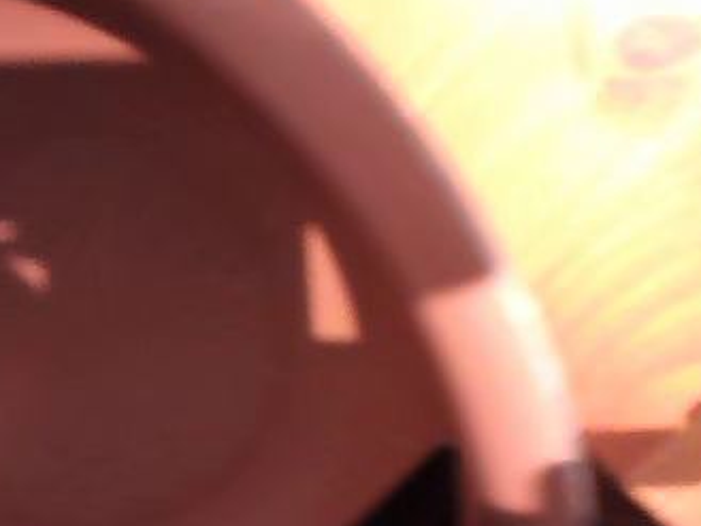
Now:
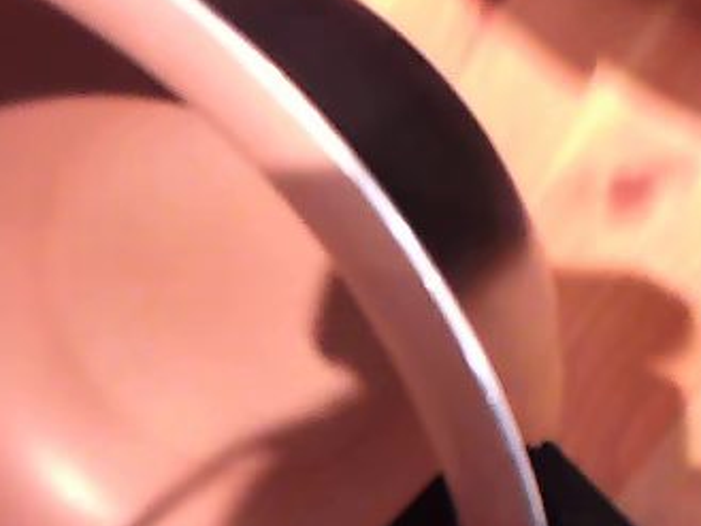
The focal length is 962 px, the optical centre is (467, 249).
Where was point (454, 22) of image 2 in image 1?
out of view
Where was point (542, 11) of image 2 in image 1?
out of view
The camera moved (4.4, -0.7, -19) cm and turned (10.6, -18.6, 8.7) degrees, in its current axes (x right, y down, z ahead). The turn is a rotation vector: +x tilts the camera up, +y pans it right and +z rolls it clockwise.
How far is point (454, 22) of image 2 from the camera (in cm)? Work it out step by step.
Same point in image 1: out of view, so can't triangulate
Depth ~ 36.7 cm
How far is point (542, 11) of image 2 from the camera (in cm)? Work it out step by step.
Same point in image 1: out of view, so can't triangulate
Depth ~ 36.0 cm
